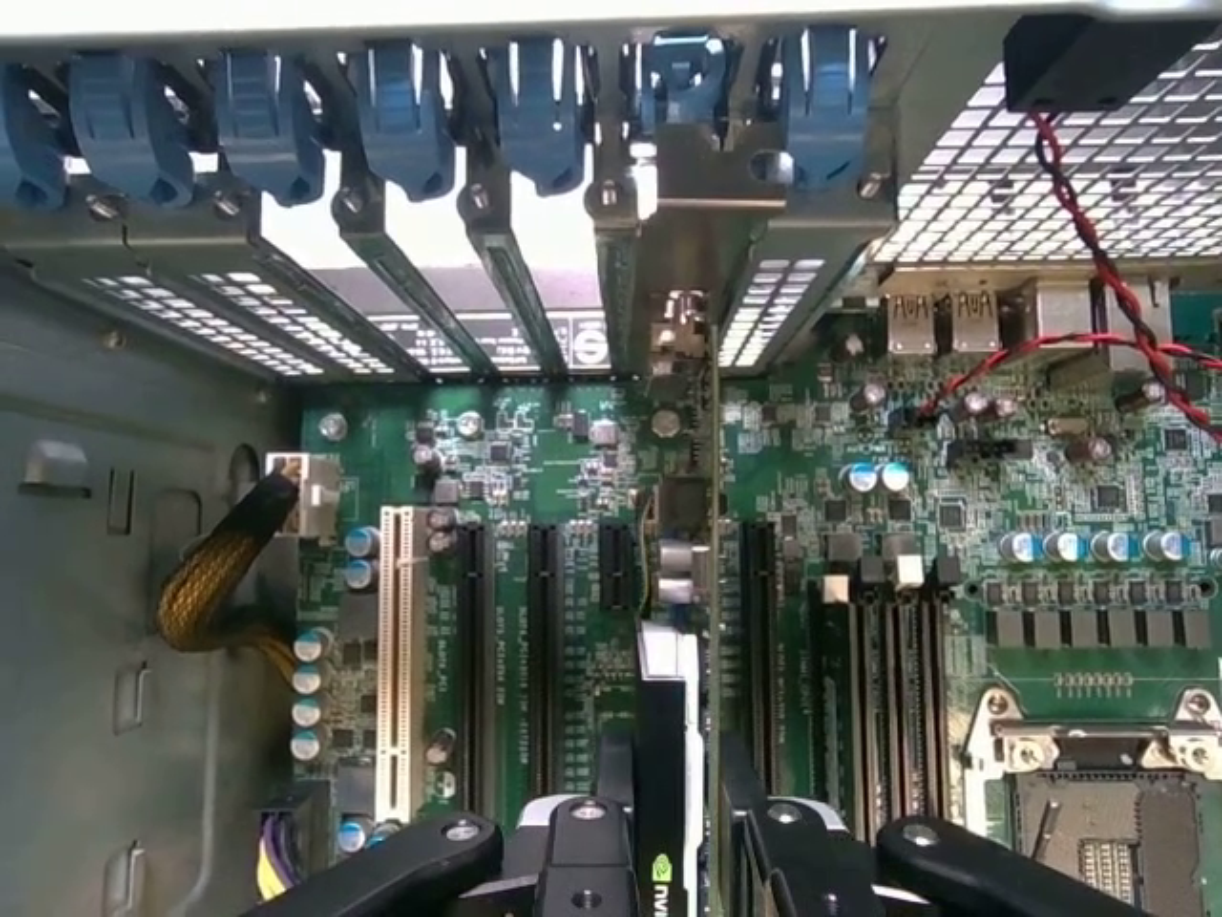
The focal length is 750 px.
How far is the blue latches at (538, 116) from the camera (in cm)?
10.3
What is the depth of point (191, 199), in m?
0.119
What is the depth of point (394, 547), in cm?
21.1
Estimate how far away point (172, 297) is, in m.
0.146
